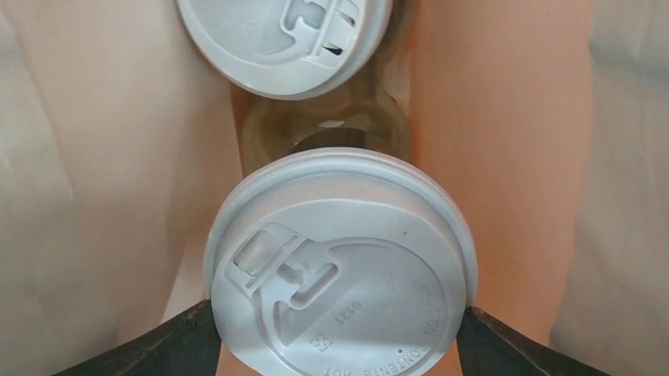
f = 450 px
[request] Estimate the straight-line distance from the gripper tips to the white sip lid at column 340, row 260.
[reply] 24 mm
